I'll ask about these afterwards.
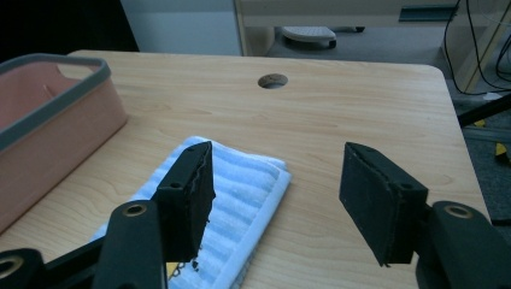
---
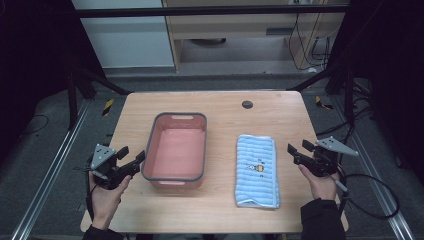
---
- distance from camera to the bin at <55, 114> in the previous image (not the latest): 11.0 inches.
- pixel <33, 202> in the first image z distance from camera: 11.2 inches.
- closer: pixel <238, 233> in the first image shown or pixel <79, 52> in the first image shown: Pixel <238, 233> in the first image shown.
